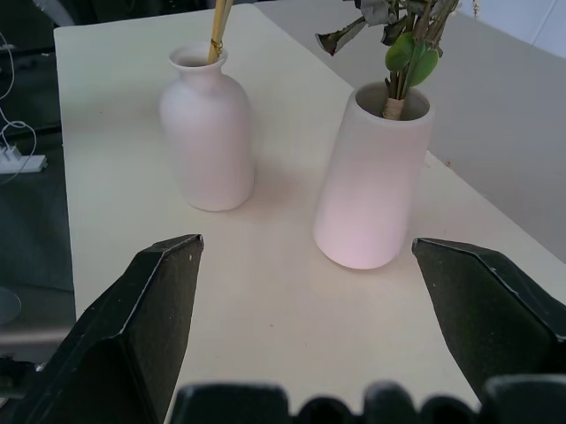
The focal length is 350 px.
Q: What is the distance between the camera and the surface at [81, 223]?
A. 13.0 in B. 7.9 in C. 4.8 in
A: A.
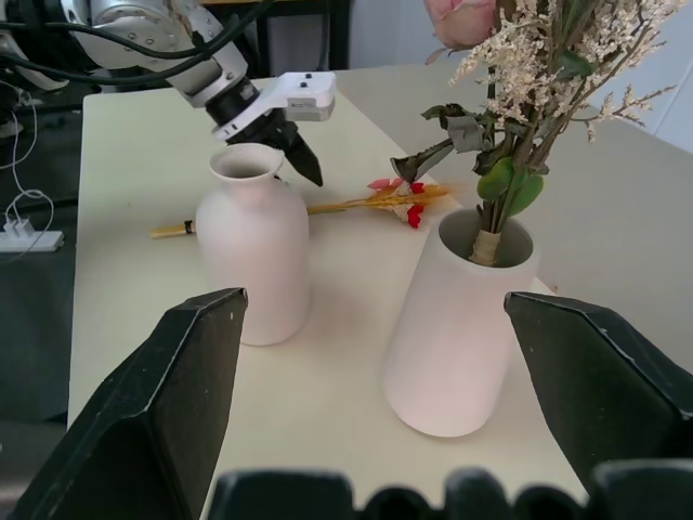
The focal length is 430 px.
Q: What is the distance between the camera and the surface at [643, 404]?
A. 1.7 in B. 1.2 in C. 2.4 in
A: C.
